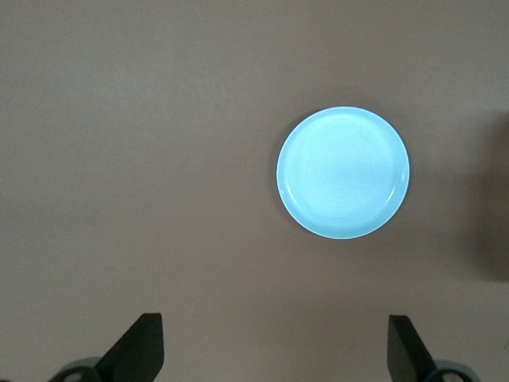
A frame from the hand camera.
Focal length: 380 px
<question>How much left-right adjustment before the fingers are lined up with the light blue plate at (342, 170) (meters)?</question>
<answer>right 0.072</answer>
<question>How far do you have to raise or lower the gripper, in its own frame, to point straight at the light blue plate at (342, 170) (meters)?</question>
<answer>up 0.059</answer>
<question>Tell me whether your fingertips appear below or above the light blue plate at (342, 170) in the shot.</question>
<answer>below</answer>
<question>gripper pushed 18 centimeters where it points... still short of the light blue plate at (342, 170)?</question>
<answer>yep</answer>
